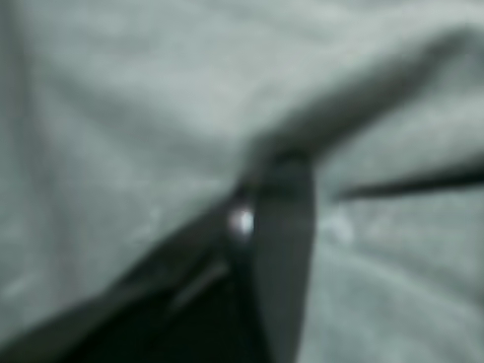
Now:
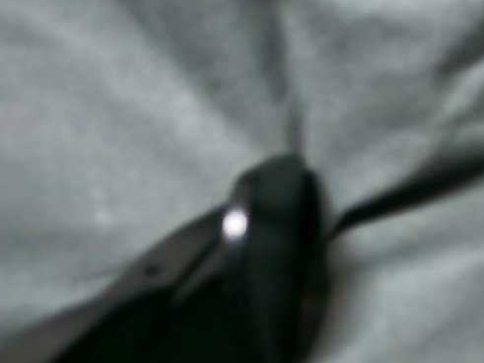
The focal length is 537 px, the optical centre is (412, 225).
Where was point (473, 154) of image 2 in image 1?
moved
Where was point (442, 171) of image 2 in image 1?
moved
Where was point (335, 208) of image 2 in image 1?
moved
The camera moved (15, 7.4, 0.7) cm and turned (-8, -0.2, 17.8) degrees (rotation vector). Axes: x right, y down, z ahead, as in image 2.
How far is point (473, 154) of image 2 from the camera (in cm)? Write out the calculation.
Same point in image 1: it moved, so can't triangulate
Estimated depth ≈ 10.8 cm
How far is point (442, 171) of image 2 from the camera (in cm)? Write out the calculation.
Same point in image 1: it moved, so can't triangulate
Estimated depth ≈ 10.9 cm
